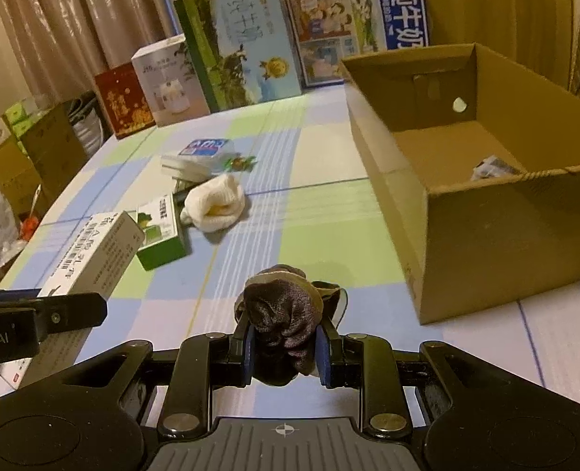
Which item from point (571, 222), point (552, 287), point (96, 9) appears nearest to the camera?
point (571, 222)

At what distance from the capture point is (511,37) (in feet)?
2.10

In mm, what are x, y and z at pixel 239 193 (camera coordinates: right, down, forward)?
(-62, -52, 431)

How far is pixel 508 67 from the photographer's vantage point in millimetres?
341

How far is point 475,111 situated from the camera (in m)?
0.47

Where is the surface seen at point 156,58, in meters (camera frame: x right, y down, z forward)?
(-0.276, -0.367, 0.630)

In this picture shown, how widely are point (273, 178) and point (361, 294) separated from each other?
233 mm

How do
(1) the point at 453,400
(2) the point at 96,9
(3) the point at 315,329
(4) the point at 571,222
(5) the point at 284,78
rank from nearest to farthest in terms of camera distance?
(1) the point at 453,400 < (3) the point at 315,329 < (4) the point at 571,222 < (5) the point at 284,78 < (2) the point at 96,9

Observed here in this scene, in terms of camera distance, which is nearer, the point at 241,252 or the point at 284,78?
the point at 241,252

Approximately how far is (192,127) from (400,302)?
1.892 ft

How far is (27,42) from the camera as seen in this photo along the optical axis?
134.6 centimetres

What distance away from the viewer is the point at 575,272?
23.3cm

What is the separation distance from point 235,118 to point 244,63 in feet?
0.38

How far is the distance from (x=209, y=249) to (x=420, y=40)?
1.895 feet

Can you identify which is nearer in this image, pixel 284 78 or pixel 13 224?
pixel 284 78

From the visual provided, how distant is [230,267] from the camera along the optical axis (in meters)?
0.37

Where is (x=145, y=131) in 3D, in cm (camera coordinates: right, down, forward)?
(-33.7, -24.4, 75.2)

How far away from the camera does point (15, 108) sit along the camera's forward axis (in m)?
1.14

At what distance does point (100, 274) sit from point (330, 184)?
31.6 centimetres

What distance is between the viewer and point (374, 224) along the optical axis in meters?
0.37

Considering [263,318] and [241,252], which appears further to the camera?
[241,252]

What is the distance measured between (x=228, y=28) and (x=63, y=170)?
1044 millimetres

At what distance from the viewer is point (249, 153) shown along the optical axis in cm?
54.9
